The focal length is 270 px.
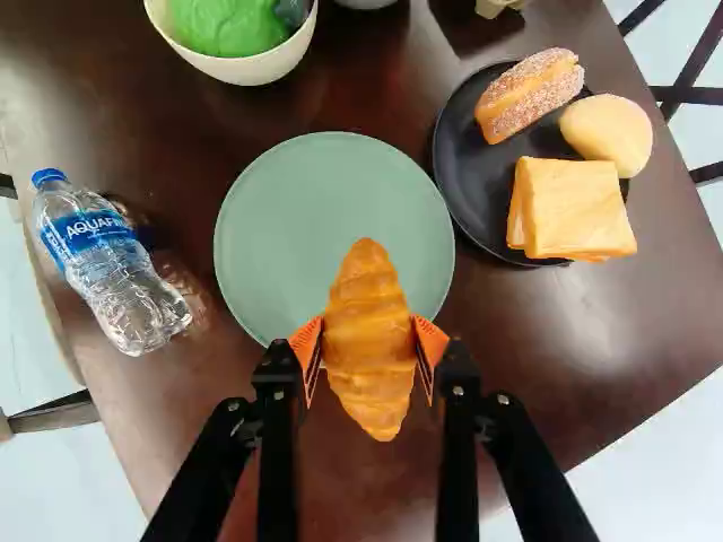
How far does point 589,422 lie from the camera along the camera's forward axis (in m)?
0.323

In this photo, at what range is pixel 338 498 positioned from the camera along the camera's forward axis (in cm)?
29.0

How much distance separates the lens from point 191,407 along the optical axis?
0.924 feet

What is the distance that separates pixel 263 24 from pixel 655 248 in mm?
515

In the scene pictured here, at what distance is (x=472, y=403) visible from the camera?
0.401 ft

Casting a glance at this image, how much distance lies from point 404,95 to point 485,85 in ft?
0.321

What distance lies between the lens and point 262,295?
11.26 inches

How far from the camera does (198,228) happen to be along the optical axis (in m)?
0.294

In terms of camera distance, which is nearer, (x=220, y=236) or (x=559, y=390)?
(x=220, y=236)

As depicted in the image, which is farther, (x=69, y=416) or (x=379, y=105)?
(x=69, y=416)

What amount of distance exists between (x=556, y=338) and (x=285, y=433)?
33.6 centimetres

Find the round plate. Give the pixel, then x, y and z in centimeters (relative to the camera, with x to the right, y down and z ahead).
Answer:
(282, 236), at (-9.6, -5.1, 29.5)

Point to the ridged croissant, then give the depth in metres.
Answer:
(369,350), 0.167 metres

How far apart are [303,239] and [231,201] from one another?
8.2 centimetres

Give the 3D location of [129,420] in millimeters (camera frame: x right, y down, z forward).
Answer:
(-248, 140, 275)

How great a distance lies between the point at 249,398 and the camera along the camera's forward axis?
28.8 centimetres

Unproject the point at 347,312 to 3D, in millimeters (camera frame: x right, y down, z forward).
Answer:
(-15, 18, 170)

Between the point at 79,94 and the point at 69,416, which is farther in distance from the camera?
the point at 69,416

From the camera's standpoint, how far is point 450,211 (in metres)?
0.306
